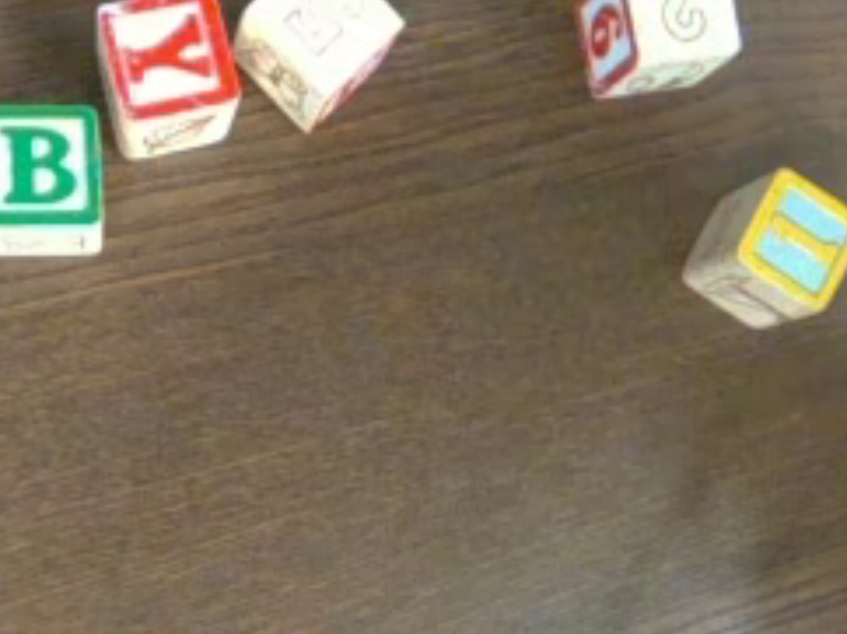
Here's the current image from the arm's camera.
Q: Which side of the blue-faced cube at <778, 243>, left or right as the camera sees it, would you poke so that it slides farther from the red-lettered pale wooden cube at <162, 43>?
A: left
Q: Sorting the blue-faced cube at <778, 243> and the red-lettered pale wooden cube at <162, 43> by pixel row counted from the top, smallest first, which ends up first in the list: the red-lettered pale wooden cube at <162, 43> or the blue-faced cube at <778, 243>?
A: the red-lettered pale wooden cube
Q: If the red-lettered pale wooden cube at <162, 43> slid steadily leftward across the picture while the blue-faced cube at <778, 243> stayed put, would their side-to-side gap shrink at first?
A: no
